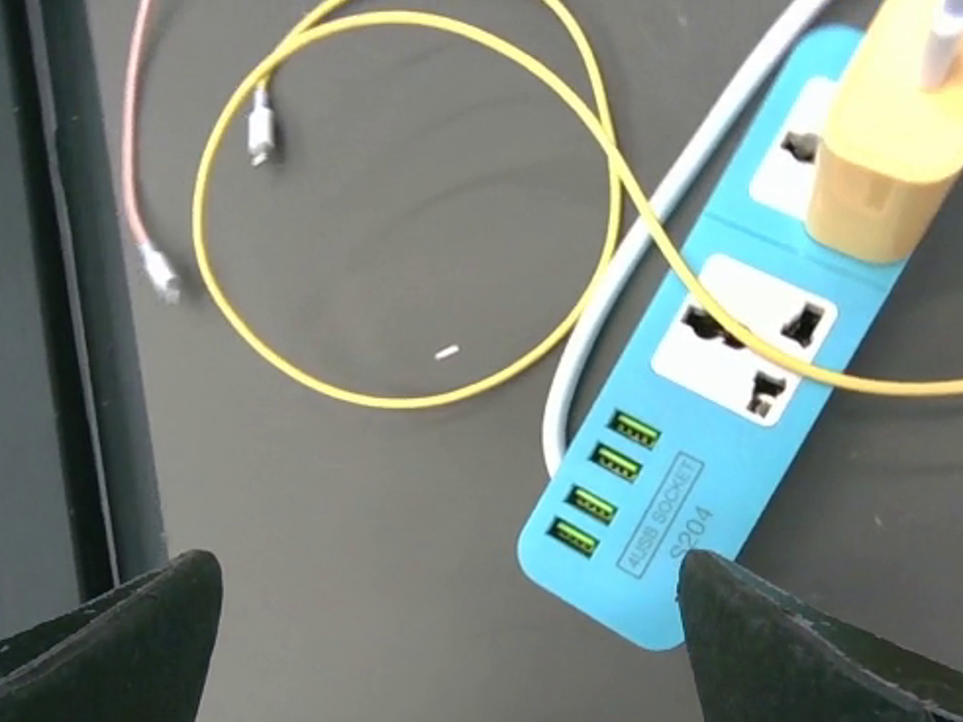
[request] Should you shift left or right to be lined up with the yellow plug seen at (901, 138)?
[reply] Right for the yellow plug seen at (901, 138).
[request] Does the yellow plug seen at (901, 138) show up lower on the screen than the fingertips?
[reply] No.
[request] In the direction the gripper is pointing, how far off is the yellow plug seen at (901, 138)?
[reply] Close to 5.7 centimeters.
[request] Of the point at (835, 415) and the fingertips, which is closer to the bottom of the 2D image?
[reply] The fingertips are closer to the bottom edge than the point at (835, 415).
